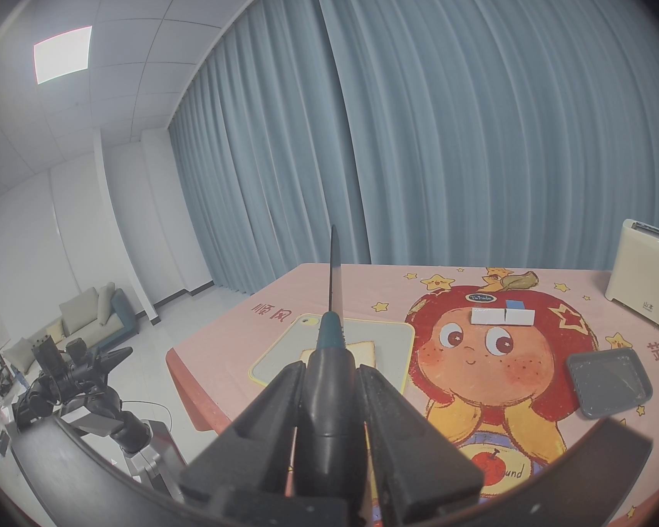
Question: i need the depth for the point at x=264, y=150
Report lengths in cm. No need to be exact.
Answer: 139 cm from the camera.

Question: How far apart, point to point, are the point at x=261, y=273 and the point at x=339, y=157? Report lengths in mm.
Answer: Roughly 1476 mm in a straight line.

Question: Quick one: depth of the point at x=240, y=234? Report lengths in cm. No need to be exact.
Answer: Estimated at 201 cm.

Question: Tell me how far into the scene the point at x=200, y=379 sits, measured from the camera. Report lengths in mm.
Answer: 309 mm or so.

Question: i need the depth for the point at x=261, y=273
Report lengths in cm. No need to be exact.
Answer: Close to 207 cm.

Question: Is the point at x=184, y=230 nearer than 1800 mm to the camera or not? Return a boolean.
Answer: False

